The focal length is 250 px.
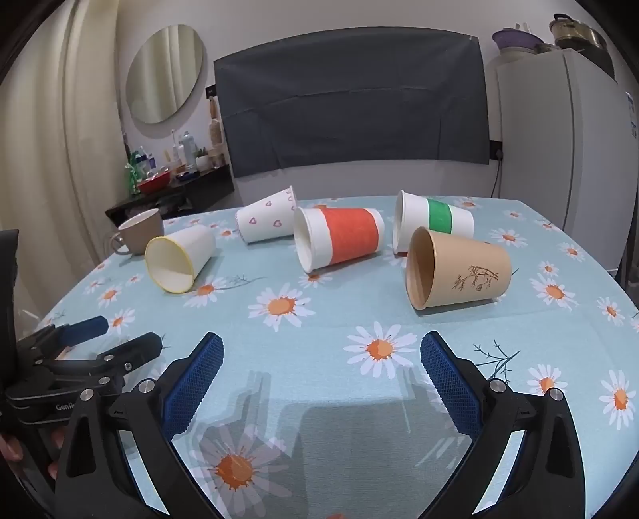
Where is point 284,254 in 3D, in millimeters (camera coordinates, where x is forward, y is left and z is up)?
(319, 44, 15)

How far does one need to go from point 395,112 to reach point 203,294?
92.7 centimetres

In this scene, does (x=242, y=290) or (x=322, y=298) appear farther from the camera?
(x=242, y=290)

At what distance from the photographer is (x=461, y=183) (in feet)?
2.907

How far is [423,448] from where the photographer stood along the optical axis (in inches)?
4.01

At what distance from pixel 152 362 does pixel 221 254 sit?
204 mm

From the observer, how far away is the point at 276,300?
23.9cm

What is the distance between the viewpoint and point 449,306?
0.198 metres

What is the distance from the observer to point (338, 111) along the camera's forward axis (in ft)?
2.710

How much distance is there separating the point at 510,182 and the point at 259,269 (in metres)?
1.039

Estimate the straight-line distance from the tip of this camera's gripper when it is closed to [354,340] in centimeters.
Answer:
6.5

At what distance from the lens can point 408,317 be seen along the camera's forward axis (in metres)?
0.196

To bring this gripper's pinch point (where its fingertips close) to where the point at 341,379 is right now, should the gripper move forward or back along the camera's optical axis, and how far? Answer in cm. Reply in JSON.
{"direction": "forward", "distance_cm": 2.6}

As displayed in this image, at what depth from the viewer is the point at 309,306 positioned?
226 mm

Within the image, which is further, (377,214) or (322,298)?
(377,214)

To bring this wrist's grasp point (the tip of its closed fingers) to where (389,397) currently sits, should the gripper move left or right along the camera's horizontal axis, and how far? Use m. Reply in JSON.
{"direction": "right", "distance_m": 0.044}

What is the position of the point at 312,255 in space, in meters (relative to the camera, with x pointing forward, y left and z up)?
(0.240, 0.005, 0.010)

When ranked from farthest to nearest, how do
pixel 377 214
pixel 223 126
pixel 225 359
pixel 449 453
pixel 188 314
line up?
pixel 223 126, pixel 377 214, pixel 188 314, pixel 225 359, pixel 449 453

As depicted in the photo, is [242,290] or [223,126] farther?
[223,126]

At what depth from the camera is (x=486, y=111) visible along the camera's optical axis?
0.688 metres

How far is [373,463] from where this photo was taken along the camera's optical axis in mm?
101

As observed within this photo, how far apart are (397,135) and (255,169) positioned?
629mm

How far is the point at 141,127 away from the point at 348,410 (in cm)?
154.3

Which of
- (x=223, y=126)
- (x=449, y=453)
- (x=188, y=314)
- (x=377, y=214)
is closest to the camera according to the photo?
(x=449, y=453)

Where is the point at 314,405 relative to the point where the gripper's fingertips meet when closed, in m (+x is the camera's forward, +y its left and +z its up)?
(0.011, 0.004, -0.053)

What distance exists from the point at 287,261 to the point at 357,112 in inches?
31.70

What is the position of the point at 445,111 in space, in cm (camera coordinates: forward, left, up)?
(73.9, -50.3, 61.4)
